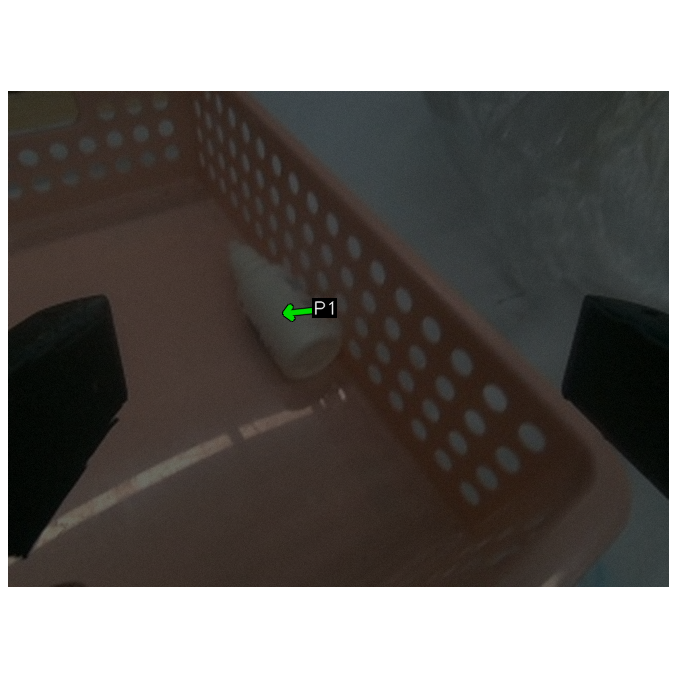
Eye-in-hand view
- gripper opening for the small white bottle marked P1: 3.1 centimetres
